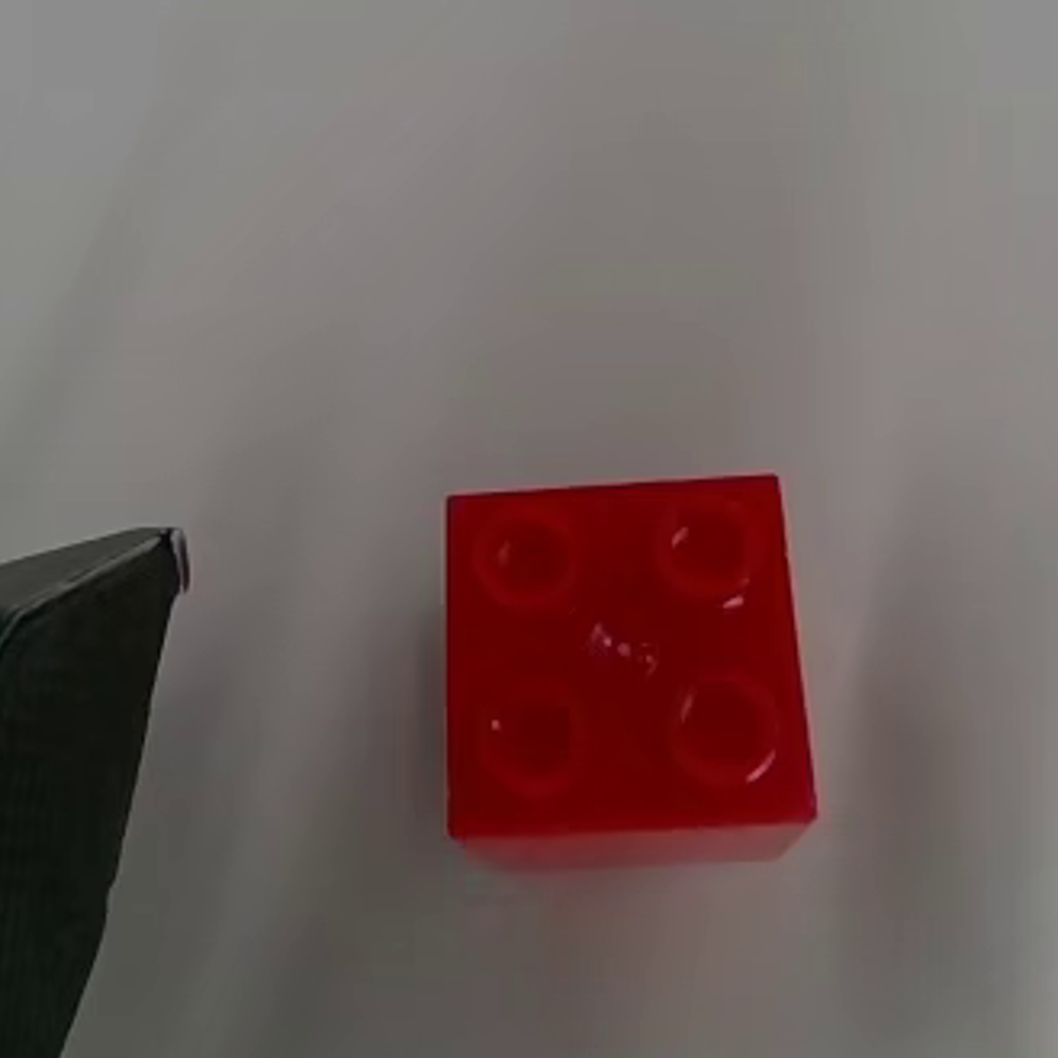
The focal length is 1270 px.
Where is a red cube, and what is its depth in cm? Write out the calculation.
Pixel: (628, 670)
Opposite edges: (448, 685), (798, 662)
Span in the image = √((798 − 448)² + (685 − 662)²) = 351 px
Real span ≈ 2.7 cm
Depth = focal length × real span / span in the image = 1270 × 2.7 / 351 = 9.8 cm
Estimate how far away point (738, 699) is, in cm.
9.7
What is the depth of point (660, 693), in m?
0.10
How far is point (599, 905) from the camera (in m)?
0.12
